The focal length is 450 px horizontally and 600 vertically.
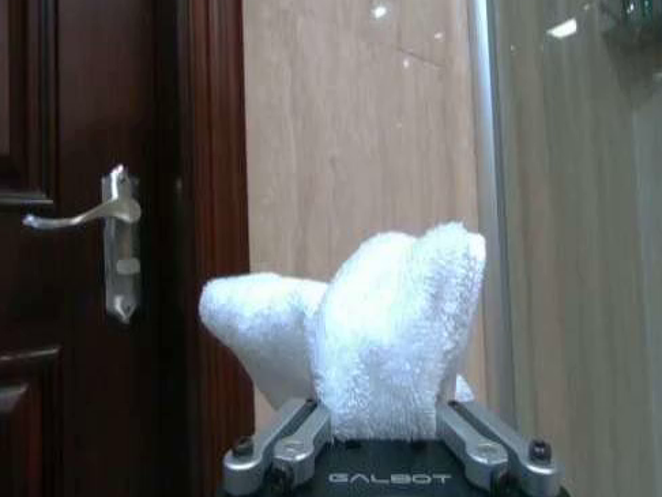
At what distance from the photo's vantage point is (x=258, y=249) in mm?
587

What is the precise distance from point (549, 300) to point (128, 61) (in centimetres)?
73.2

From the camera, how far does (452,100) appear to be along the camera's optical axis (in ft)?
2.747

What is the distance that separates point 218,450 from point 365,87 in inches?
17.95

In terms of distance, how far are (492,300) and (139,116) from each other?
2.138 feet

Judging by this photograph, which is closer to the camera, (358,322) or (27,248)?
(358,322)

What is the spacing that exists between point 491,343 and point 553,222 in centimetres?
20.5

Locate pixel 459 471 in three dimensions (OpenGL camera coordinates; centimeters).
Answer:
(4.2, -5.4, -14.2)

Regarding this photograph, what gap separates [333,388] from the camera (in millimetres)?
181

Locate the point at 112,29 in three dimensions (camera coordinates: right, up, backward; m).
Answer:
(-0.283, 0.214, -0.583)

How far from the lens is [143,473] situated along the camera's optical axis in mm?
573

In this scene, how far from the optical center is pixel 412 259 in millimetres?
192

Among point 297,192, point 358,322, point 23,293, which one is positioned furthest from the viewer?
point 297,192

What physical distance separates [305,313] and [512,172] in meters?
0.739

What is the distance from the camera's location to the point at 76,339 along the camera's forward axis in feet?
1.787

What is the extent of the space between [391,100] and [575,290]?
0.401m

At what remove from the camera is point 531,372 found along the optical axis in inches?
31.51

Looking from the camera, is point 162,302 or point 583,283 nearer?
point 162,302

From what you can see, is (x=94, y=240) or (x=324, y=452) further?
(x=94, y=240)

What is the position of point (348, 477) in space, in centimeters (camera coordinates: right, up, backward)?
(0.6, -5.5, -14.2)

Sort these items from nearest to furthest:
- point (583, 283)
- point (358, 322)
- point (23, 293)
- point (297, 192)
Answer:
point (358, 322), point (23, 293), point (297, 192), point (583, 283)

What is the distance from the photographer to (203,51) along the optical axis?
0.550m

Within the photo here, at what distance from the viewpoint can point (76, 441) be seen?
0.539 m
